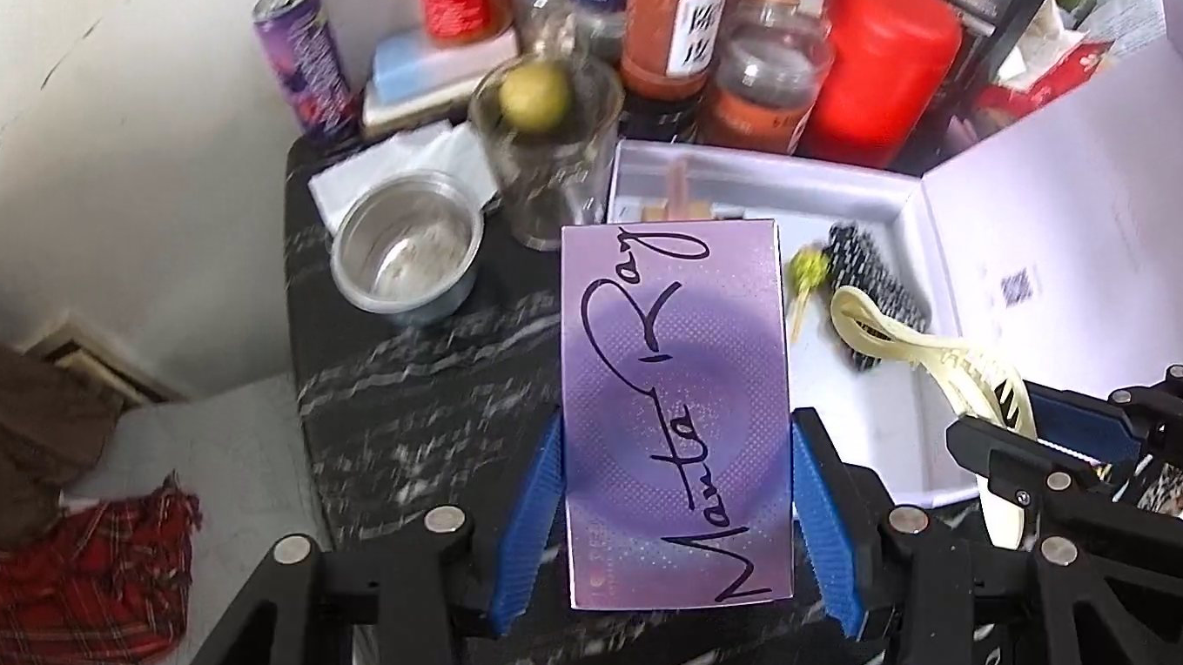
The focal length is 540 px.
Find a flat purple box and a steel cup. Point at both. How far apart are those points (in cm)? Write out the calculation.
Flat purple box: at (678, 412), depth: about 11.3 cm
Steel cup: at (408, 251), depth: about 34.3 cm
Difference in the image plane: about 19.1 cm
Depth difference = 34.3 - 11.3 = 23.0 cm
Distance = sqrt(difference in the image plane^2 + depth difference^2) = sqrt(19.1^2 + 23.0^2) = 29.9 cm
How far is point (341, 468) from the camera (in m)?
0.271
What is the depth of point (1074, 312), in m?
0.237
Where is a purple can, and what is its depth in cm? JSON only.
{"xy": [304, 72], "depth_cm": 31.6}
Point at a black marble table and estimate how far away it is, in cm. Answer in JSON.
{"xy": [430, 377], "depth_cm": 30.9}
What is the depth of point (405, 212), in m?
0.331
